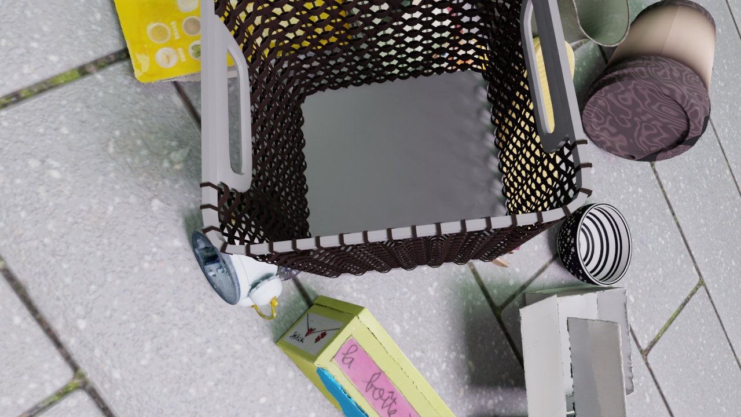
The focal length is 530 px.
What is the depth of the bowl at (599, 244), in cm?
79.2
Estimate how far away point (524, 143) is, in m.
0.695
